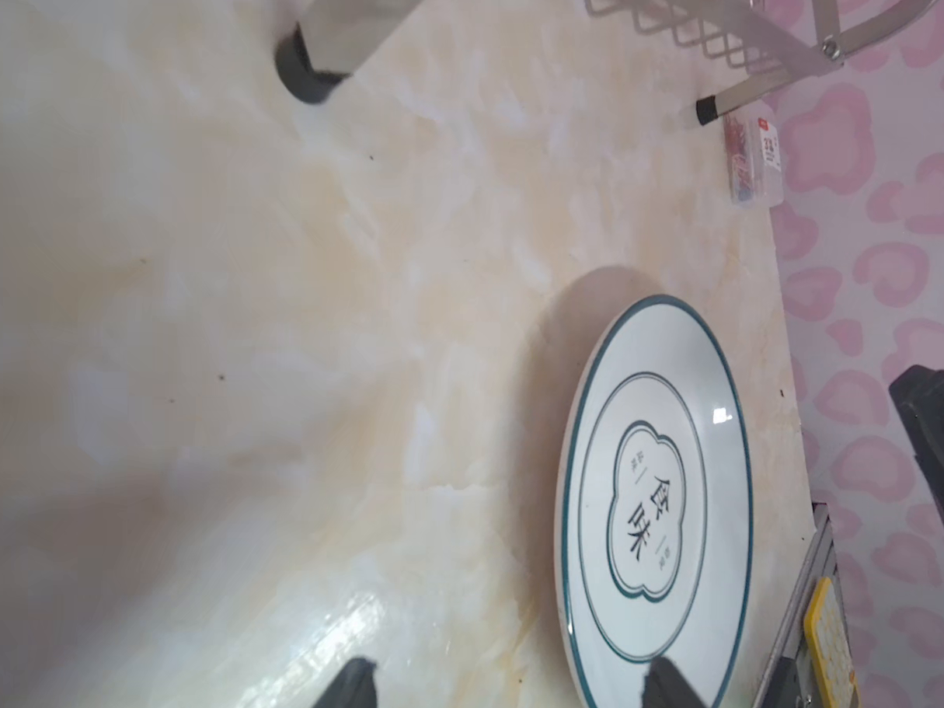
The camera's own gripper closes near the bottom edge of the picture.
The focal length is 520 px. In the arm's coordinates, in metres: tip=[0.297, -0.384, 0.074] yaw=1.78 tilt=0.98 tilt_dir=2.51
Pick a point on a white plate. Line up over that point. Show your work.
White plate: pixel (652, 479)
Spot straight below the gripper: (311, 619)
Error right in the picture: about 0.182 m
Error up in the picture: about 0.029 m
Picture right, in the arm's axes = (cos(yaw), sin(yaw)) = (cos(1.78), sin(1.78)) = (-0.208, 0.978)
Picture up, in the arm's axes = (-sin(yaw), cos(yaw)) = (-0.978, -0.208)
Move = error right * picture right + error up * picture up = 0.182 * (-0.208, 0.978) + 0.029 * (-0.978, -0.208) = (-0.066, 0.172) m
Target = tip + move = (0.297, -0.384) + (-0.066, 0.172) = (0.231, -0.212) m
Length of the move = sqrt((-0.066)^2 + 0.172^2) = 0.184 m
Lined up to begin with (within 0.02 m)? 0.184 >= 0.02, so no
